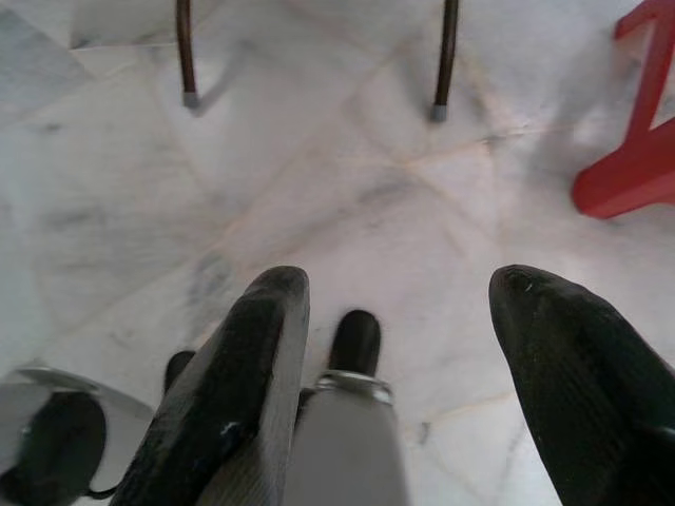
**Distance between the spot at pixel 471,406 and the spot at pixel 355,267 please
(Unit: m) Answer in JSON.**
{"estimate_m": 0.276}

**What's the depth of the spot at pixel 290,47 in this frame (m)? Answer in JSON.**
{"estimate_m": 0.772}

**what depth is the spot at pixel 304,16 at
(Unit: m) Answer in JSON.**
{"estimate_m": 0.787}

